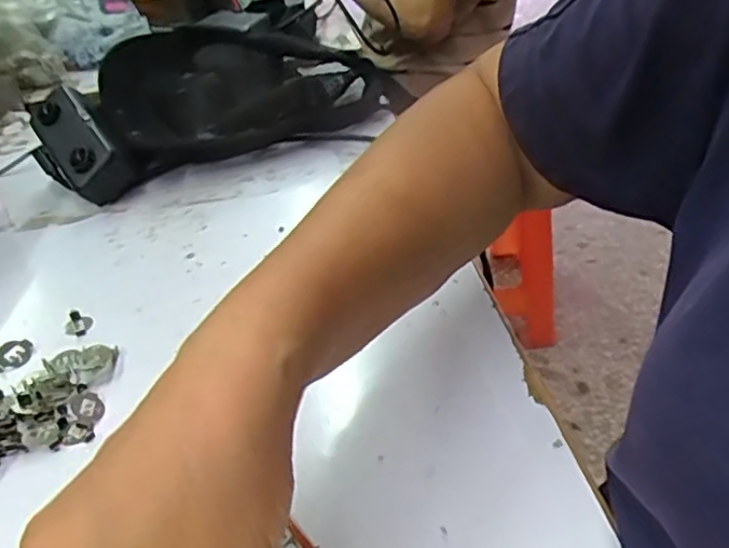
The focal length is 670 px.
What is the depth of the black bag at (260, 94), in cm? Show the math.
Edges: (105, 116), (368, 62)
Real span: about 23.8 cm
Span in the image = sqrt((368 - 105)^2 + (116 - 62)^2) = 268 px
Depth = focal length * real span / span in the image = 670 * 23.8 / 268 = 59.5 cm
